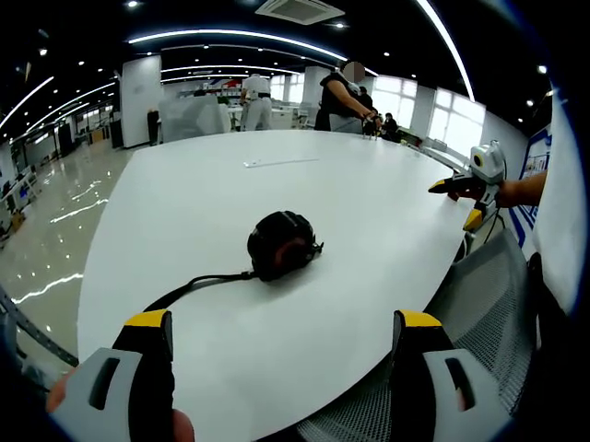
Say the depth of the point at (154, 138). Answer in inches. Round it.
roughly 129 in

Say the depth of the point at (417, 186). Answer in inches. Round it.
roughly 27 in

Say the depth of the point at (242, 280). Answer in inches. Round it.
roughly 10 in

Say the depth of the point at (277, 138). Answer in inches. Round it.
roughly 38 in

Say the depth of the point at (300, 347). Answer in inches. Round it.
roughly 7 in

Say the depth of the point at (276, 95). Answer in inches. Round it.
roughly 232 in

